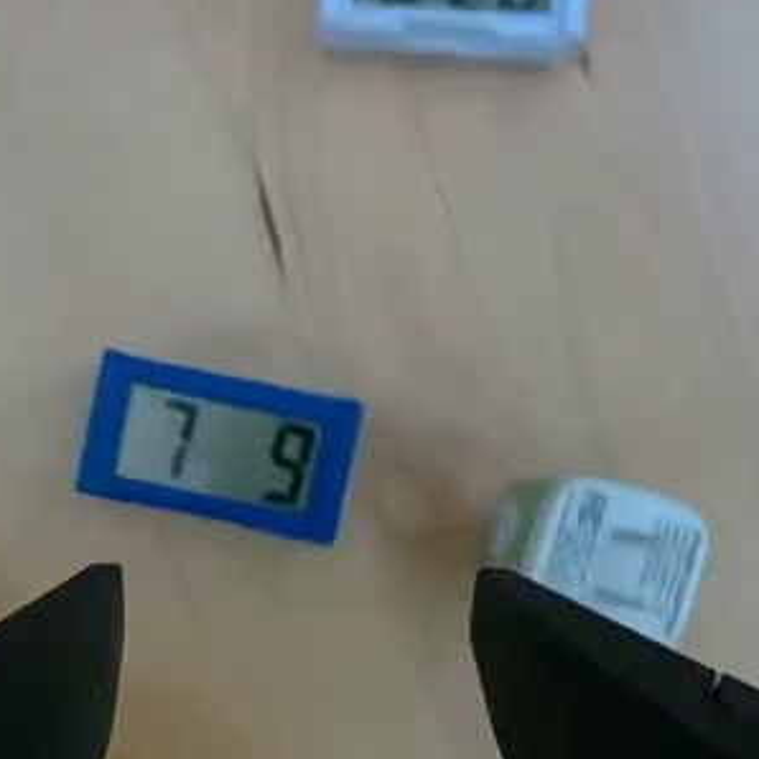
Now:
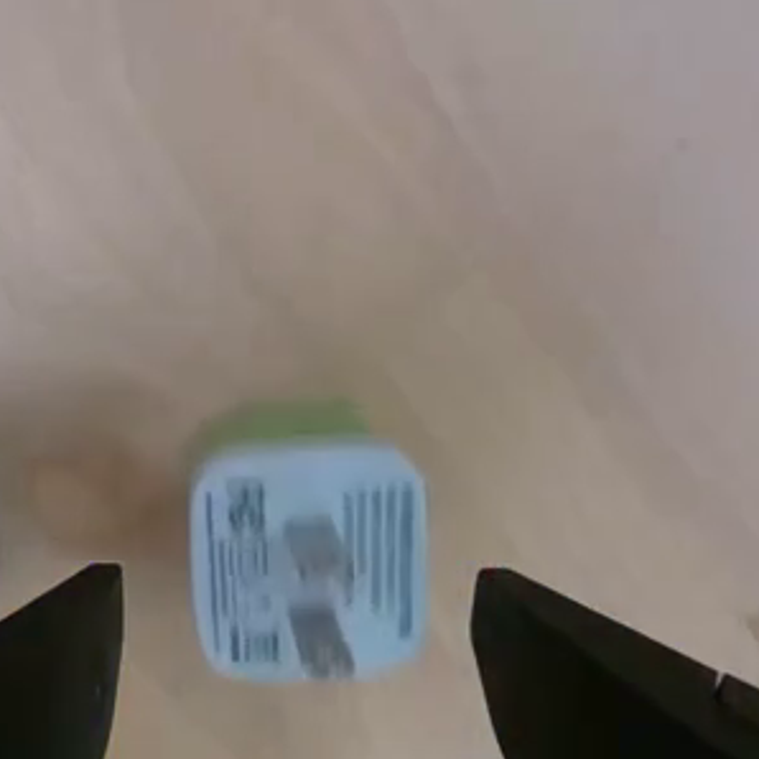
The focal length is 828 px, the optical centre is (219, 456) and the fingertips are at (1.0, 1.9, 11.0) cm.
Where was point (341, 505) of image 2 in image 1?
[653, 529]
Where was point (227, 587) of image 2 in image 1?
[557, 559]
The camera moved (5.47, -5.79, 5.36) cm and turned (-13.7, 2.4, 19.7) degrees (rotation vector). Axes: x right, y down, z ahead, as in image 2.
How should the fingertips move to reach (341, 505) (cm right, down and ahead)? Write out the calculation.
Same point in image 1: (653, 529)
Lens distortion: small
With the camera's turn undone = (653, 529) rotated by (13.7, -2.4, -19.7) degrees = (587, 187)
Shift in y = 187 − 505 = -318 px
Pixels from centre = 187 − 456 = -269 px
Depth = (focal length × move down − pixels from centre × move ahead) ÷ shift = (828 × (-5.79) − (-269) × 5.36) ÷ (-318) = (-4794.12 − (-1441.84)) ÷ (-318) = -3352.28 ÷ (-318) = 10.5 cm
Right of the camera = (x − centre x) × depth ÷ focal length = (341 − 219) × 10.5 ÷ 828 = 1.5 cm
Down from the camera = (y − centre y) × depth ÷ focal length = (505 − 456) × 10.5 ÷ 828 = 0.6 cm
Offset = (right, down, depth) − fingertips = (1.5, 0.6, 10.5) − (1.0, 1.9, 11.0) = (0.5, -1.3, -0.5) cm
Between the fingers? maybe
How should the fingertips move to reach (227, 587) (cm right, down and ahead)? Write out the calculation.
Same point in image 1: (557, 559)
Lens distortion: small
With the camera's turn undone = (557, 559) rotated by (13.7, -2.4, -19.7) degrees = (503, 249)
Shift in y = 249 − 587 = -338 px
Pixels from centre = 249 − 456 = -207 px
Depth = (focal length × move down − pixels from centre × move ahead) ÷ shift = (828 × (-5.79) − (-207) × 5.36) ÷ (-338) = (-4794.12 − (-1109.52)) ÷ (-338) = -3684.6 ÷ (-338) = 10.9 cm
Right of the camera = (x − centre x) × depth ÷ focal length = (227 − 219) × 10.9 ÷ 828 = 0.1 cm
Down from the camera = (y − centre y) × depth ÷ focal length = (587 − 456) × 10.9 ÷ 828 = 1.7 cm
Offset = (right, down, depth) − fingertips = (0.1, 1.7, 10.9) − (1.0, 1.9, 11.0) = (-0.9, -0.2, -0.1) cm
Between the fingers? yes
